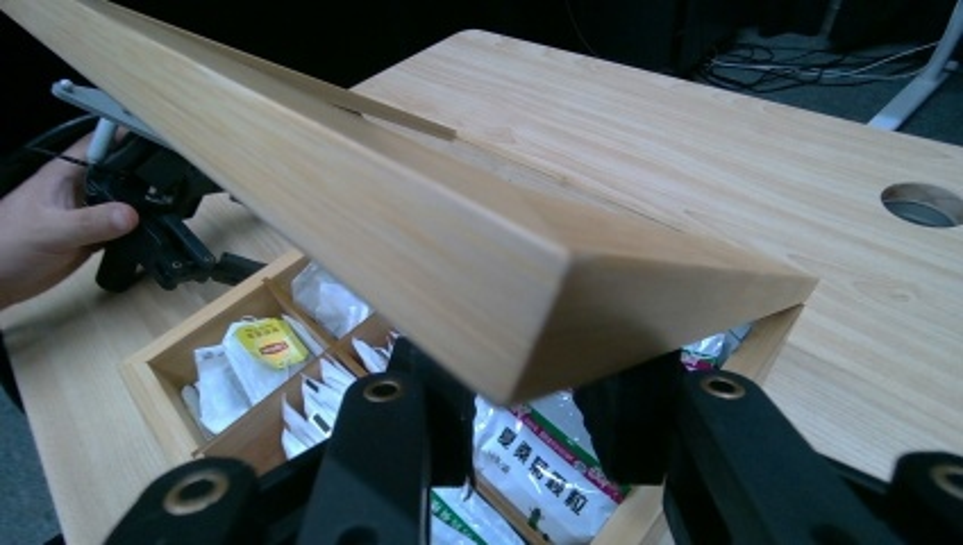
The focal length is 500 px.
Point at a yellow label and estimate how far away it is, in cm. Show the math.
Pixel: (266, 334)
Opposite edges: (256, 358), (287, 328)
Span in the image = sqrt((287 - 256)^2 + (358 - 328)^2) = 43 px
True span: about 2.3 cm
Distance from the camera = focal length * true span / span in the image = 500 * 2.3 / 43 = 26.7 cm
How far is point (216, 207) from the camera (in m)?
0.456
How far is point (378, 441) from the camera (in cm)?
6.2
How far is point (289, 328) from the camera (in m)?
0.263
